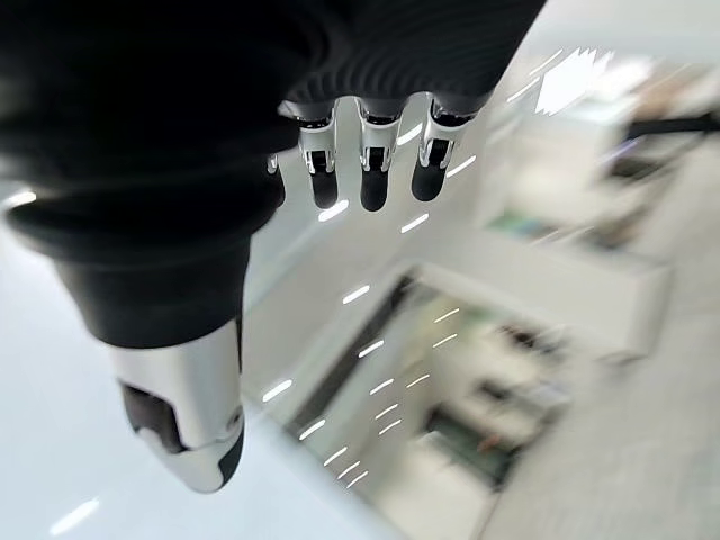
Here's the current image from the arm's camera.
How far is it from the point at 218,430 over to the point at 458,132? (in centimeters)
Approximately 15.8 cm

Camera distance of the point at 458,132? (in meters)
Approximately 0.165 m

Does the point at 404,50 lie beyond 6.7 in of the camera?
No

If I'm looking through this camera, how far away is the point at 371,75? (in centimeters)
Approximately 8.3 cm

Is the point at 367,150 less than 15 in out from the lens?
Yes

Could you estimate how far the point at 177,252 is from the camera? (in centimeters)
Approximately 6.0 cm

